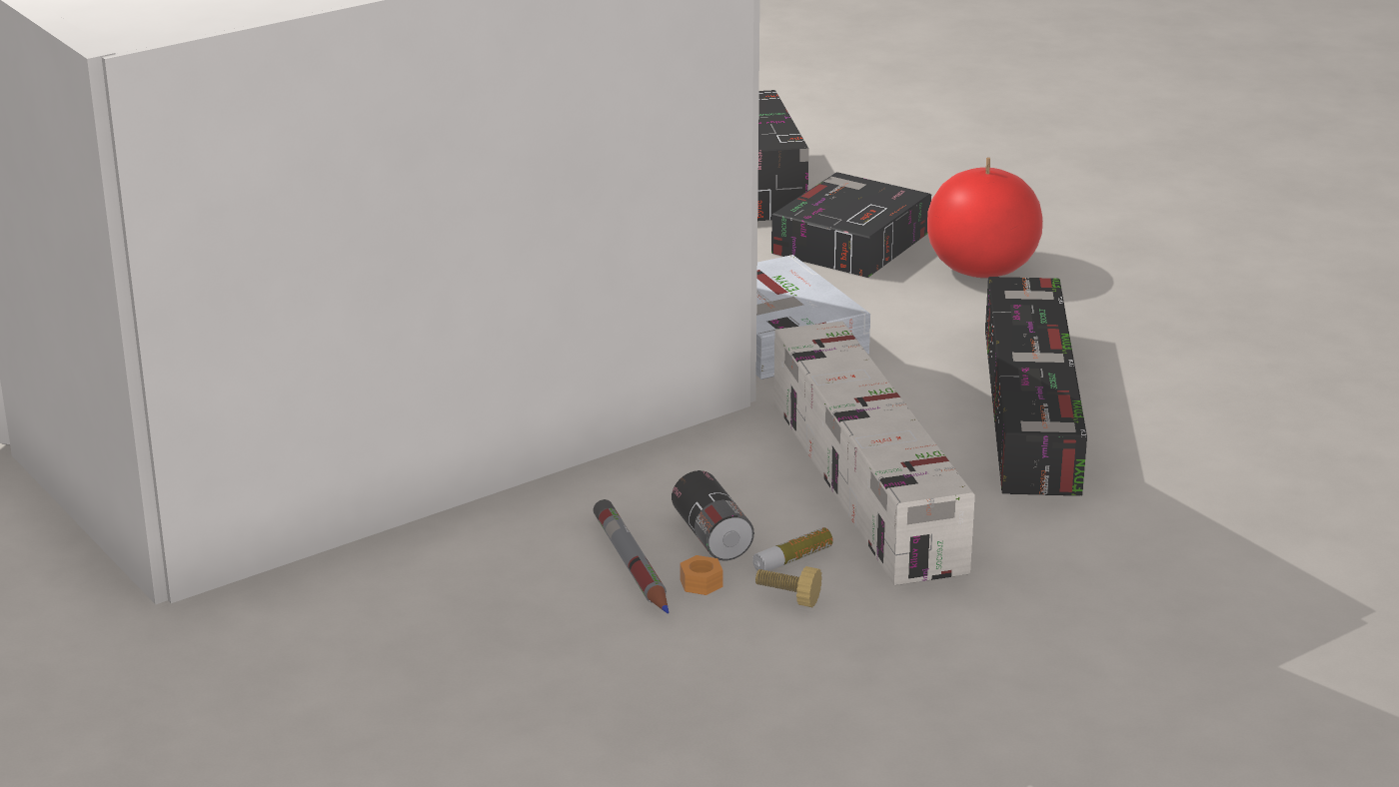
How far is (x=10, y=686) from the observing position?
1117mm

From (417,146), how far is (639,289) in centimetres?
17.0

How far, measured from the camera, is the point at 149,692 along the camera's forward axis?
43.79 inches

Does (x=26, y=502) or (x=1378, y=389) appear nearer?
(x=26, y=502)

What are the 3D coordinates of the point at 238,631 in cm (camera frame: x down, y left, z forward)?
(11.5, 22.2, 115.8)

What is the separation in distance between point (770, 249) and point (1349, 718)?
58.0 centimetres

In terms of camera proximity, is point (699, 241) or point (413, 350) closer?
point (413, 350)

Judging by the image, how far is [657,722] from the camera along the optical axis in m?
1.090

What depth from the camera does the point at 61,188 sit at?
3.689 feet

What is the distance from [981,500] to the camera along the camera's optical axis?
1.268 m

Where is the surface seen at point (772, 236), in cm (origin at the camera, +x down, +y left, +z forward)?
(-10.1, -4.7, 154.4)

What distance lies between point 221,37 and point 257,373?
0.556ft

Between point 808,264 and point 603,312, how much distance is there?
29.3 cm

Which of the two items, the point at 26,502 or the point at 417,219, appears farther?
the point at 26,502

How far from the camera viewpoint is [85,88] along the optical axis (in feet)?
3.482

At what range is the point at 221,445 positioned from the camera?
3.814 ft

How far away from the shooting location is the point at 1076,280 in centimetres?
151.4
